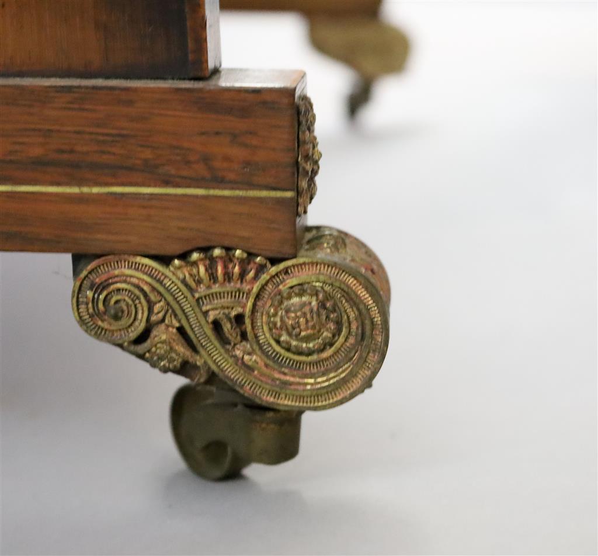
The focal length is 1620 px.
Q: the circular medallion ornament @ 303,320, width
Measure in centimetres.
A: 2.4cm.
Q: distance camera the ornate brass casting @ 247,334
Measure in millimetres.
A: 526mm.
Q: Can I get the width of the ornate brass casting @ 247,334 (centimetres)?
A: 9.8cm.
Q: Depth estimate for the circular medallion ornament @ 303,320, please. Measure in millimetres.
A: 516mm.
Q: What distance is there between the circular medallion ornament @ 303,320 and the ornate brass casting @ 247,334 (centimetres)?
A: 2.2cm.
